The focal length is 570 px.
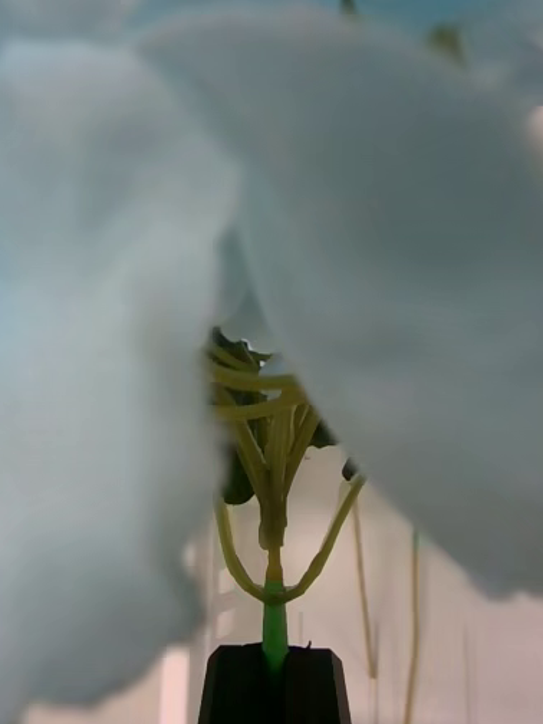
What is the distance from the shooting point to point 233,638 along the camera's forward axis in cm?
34.0

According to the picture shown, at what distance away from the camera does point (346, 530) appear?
379 millimetres

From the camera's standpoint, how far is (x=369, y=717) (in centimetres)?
34.9

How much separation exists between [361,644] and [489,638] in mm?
80

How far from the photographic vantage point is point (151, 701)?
0.399 meters

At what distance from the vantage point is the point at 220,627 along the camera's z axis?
1.063 ft

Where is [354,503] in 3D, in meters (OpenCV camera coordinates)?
(0.057, 0.097, 0.382)

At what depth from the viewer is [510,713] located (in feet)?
1.070

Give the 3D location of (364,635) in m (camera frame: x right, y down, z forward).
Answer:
(0.061, 0.180, 0.361)

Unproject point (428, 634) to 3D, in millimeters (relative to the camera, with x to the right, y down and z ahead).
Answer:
(100, 174, 350)

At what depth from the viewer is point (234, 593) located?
34.5cm

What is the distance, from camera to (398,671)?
35.0 centimetres

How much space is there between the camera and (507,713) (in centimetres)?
32.7
